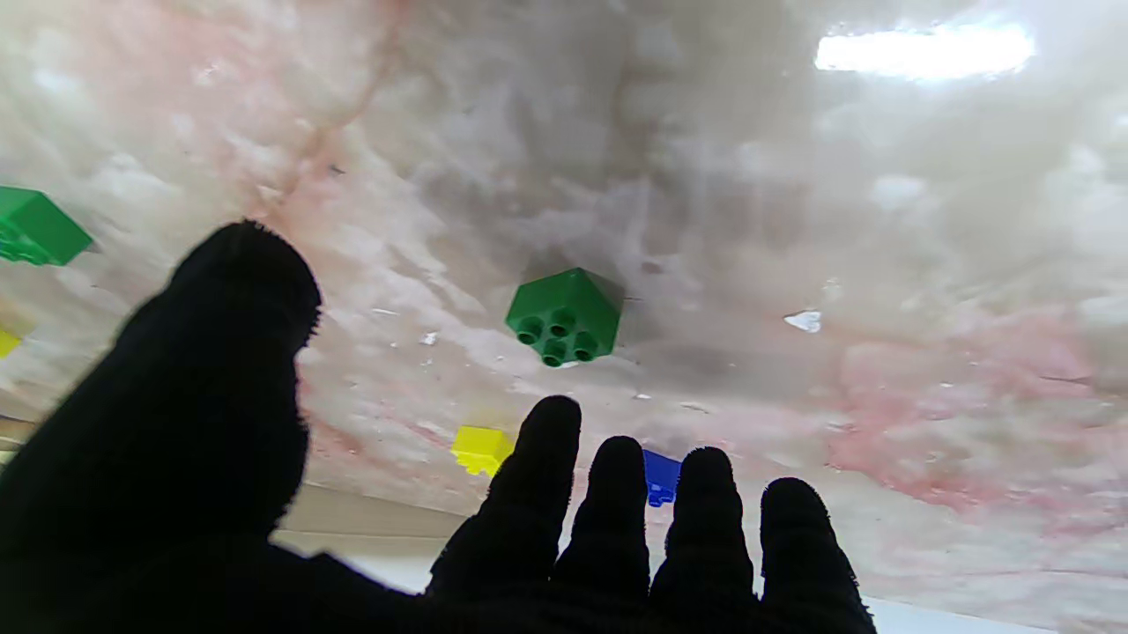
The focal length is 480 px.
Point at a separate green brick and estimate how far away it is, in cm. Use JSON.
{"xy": [561, 320], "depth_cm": 17.5}
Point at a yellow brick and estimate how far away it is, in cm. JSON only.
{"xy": [483, 446], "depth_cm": 32.5}
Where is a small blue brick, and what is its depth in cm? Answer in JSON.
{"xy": [664, 469], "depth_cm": 30.0}
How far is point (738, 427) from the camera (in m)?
0.252
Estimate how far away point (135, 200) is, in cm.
20.3
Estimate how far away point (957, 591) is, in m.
0.397
